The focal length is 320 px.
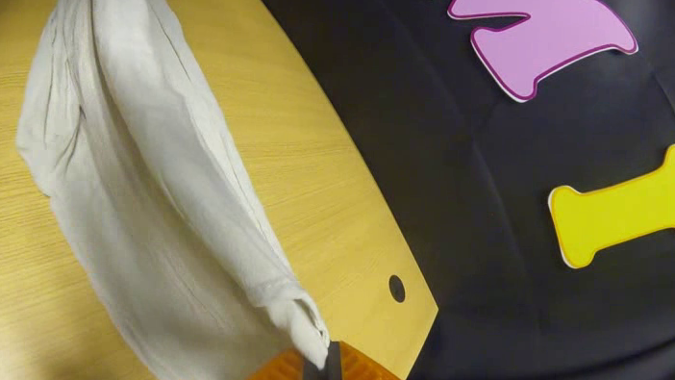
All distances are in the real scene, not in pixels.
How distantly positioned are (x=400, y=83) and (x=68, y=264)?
0.58 meters

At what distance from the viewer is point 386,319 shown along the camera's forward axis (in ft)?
1.51

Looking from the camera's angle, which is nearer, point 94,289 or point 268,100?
point 94,289

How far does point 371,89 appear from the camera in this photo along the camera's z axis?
22.80 inches

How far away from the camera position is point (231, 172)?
0.36 m

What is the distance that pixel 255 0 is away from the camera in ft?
2.08

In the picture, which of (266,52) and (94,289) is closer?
(94,289)

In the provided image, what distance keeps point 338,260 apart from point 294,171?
6.50 inches

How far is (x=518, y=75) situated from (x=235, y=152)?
477mm

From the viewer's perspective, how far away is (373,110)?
59.4 cm

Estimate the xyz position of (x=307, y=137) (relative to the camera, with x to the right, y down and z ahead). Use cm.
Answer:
(-5.3, -10.8, 54.5)

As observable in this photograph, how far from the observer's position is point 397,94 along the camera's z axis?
0.56 meters

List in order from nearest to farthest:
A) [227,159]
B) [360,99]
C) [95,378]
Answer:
[95,378], [227,159], [360,99]

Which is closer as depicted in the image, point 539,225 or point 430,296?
point 539,225

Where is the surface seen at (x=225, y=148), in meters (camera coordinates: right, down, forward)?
(-0.140, -0.061, 0.369)

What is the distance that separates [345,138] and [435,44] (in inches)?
11.30

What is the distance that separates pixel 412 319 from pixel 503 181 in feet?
1.11

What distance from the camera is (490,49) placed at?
436mm

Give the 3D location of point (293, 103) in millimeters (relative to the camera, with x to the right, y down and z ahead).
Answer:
(-81, -189, 566)

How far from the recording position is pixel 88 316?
0.15m

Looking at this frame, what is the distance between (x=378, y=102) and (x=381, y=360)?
518 millimetres

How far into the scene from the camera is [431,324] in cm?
58.5

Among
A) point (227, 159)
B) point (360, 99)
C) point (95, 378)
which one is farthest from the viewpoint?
point (360, 99)
